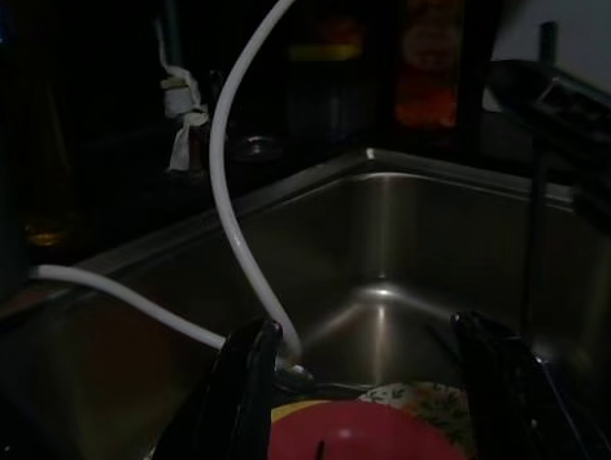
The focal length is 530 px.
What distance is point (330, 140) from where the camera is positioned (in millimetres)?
714

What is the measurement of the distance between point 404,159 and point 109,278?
16.25 inches

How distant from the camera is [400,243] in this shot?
2.279 feet

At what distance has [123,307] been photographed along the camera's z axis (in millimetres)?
464

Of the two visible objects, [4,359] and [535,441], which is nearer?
[535,441]

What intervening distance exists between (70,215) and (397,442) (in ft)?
1.21

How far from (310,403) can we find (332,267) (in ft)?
0.63

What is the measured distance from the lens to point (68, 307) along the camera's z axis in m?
0.43

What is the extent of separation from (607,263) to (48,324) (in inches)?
21.21

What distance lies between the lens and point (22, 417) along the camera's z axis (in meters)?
0.28

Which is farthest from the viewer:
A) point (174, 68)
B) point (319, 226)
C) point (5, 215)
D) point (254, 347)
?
point (319, 226)

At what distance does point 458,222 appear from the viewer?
0.65 metres

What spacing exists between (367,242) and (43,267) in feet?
1.31

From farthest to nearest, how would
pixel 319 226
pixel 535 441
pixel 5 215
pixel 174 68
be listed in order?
pixel 319 226 > pixel 174 68 > pixel 5 215 > pixel 535 441

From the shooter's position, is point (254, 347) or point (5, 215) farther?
point (5, 215)

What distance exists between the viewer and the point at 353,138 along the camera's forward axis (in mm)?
732

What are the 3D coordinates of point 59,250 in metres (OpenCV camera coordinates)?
(-0.210, 0.017, 0.456)

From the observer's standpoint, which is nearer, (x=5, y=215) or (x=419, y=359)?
(x=5, y=215)

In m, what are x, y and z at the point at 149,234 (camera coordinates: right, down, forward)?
(-0.146, 0.004, 0.498)

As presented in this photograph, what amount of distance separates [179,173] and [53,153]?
0.16 m

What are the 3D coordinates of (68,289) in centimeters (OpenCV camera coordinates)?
(-19.4, 4.8, 43.5)

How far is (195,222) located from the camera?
52.7cm

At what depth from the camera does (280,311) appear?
391 millimetres
